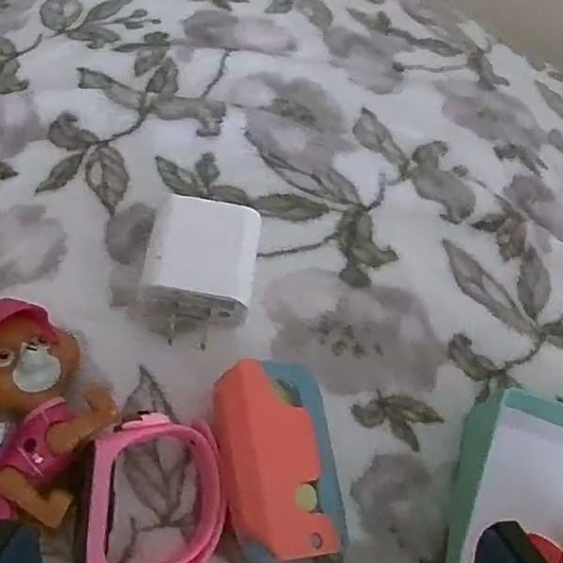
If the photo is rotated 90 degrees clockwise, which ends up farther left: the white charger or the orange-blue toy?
The orange-blue toy

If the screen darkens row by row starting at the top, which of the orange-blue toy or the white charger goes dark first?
The white charger

